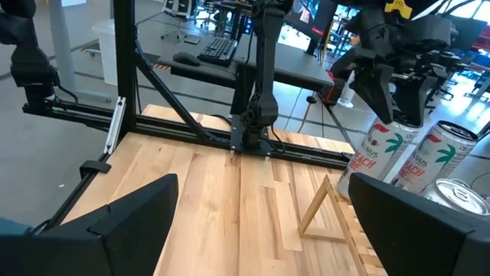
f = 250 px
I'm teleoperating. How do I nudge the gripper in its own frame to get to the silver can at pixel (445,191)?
The move is 22.3 centimeters right, 10.0 centimeters down and 15.1 centimeters forward.
